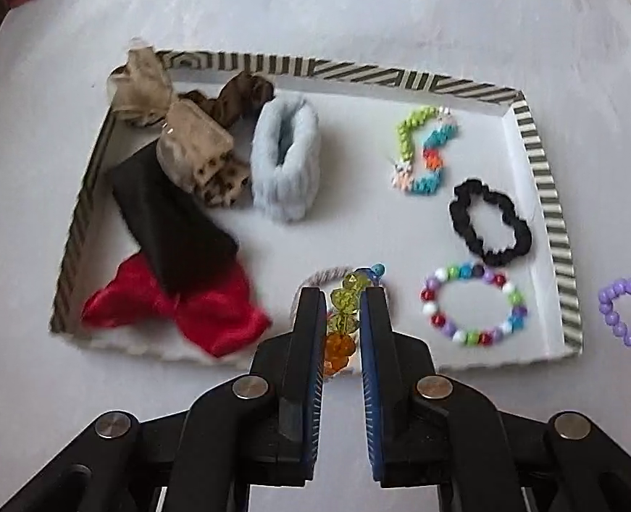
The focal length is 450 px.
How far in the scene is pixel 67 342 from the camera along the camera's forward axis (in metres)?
0.255

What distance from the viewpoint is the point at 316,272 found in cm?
28.8

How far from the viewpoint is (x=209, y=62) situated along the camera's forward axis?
319 millimetres

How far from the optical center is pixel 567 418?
0.066m

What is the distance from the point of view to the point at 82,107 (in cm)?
31.9

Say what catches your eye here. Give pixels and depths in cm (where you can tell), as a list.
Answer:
- striped tray (545,179): 30.3 cm
- red bow (182,303): 25.2 cm
- multicoloured bead bracelet (473,307)
- black scrunchie (490,224): 31.9 cm
- pale blue wristband (285,158): 27.0 cm

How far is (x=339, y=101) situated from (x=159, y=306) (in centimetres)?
21.5

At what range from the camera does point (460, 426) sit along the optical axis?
6.9 centimetres

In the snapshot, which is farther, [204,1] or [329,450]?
[204,1]

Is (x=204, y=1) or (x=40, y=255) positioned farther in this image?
(x=204, y=1)

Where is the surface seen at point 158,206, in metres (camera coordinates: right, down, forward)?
(-0.094, -0.028, 0.254)

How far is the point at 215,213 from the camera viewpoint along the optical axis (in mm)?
299

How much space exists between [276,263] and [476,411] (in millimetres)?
226

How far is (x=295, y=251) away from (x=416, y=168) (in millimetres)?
116

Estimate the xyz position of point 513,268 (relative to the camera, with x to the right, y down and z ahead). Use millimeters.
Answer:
(144, 12, 306)

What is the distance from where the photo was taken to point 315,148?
0.282 m

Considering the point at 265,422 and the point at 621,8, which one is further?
the point at 621,8

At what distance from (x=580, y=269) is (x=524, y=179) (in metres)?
0.087
